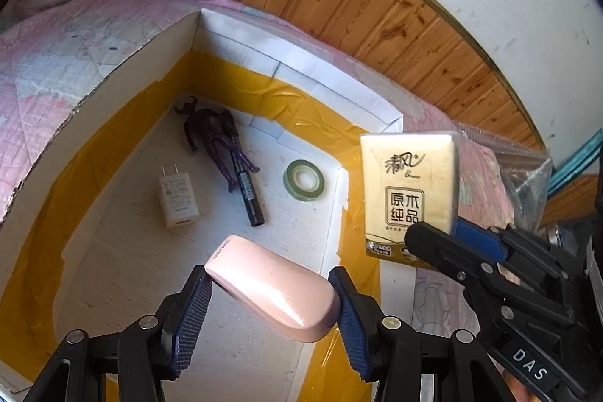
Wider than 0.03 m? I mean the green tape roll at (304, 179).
Yes

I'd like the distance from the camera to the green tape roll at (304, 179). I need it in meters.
~0.290 m

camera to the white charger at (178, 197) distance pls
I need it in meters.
~0.214 m

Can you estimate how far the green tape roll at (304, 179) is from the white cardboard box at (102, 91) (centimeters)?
~22.2 cm

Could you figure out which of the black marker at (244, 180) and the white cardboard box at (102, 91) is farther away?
The black marker

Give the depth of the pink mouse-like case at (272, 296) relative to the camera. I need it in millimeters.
~91 mm

